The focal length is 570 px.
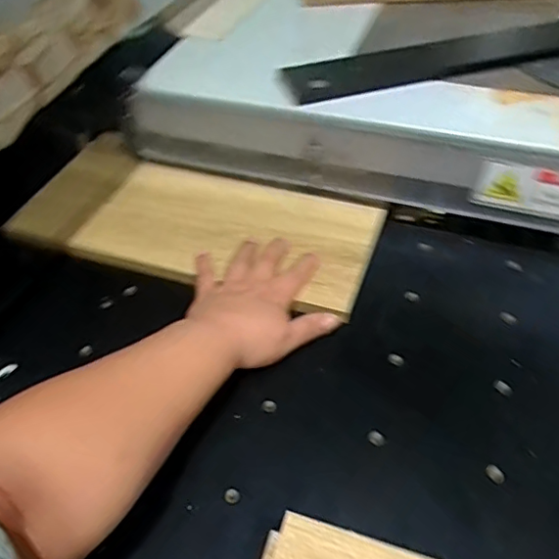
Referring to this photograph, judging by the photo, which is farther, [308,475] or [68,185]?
[68,185]

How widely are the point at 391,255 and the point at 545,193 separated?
142 mm

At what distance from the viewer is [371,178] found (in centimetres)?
56.8

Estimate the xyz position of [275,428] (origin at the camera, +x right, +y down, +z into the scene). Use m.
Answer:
(-0.003, 0.111, 0.422)

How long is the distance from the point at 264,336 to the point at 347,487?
0.125 metres

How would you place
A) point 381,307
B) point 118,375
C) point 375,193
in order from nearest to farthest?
point 118,375
point 381,307
point 375,193

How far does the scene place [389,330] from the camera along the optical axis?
1.602ft

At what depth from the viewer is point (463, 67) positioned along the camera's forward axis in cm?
60.3

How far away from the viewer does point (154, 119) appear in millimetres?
646

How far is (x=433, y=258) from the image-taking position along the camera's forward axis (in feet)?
1.787

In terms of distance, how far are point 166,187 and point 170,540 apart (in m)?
0.360

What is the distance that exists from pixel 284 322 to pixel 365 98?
0.788 ft

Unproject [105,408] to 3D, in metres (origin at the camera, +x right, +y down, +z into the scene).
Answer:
(-0.101, 0.075, 0.324)

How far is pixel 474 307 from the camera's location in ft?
1.675

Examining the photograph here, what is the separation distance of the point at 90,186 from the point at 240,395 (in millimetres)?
335

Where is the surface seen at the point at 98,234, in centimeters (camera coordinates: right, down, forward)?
(-18.6, -4.6, 57.6)

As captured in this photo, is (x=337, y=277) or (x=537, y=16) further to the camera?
(x=537, y=16)

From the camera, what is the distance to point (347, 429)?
0.421m

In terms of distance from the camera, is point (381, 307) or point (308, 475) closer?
point (308, 475)

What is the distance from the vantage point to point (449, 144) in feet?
1.707

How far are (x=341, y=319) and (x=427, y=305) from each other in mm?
83

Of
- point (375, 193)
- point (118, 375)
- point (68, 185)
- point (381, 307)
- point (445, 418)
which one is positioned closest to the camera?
point (118, 375)

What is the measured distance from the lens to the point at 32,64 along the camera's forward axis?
1.487 ft
